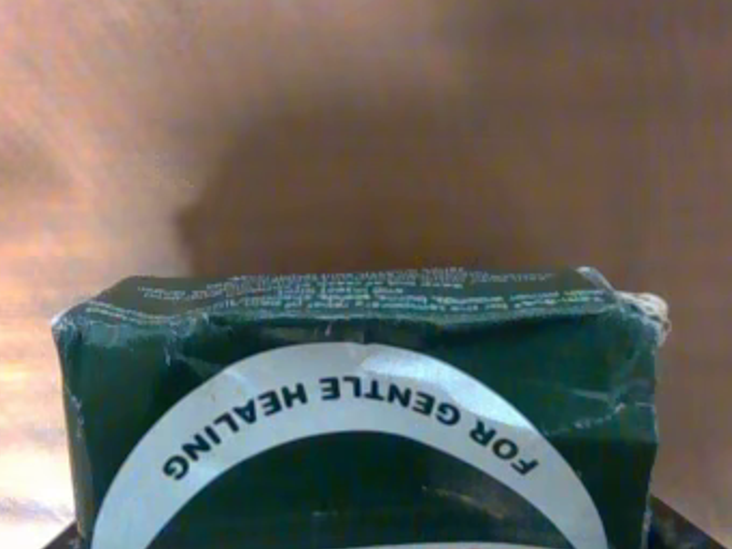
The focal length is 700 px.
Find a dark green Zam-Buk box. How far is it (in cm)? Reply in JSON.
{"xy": [367, 438], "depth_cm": 7.1}
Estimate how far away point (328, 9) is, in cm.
10.8
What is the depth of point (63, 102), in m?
0.111
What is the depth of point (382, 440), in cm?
7.1
